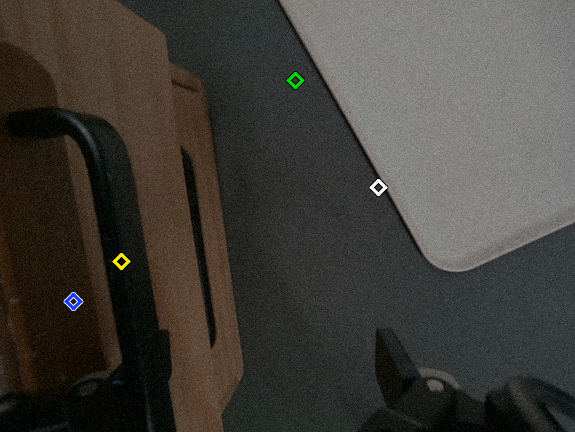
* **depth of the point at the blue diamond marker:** 13cm
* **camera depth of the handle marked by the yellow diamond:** 11cm
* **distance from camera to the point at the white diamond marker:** 36cm
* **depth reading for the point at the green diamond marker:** 35cm
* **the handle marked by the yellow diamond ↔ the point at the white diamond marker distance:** 29cm
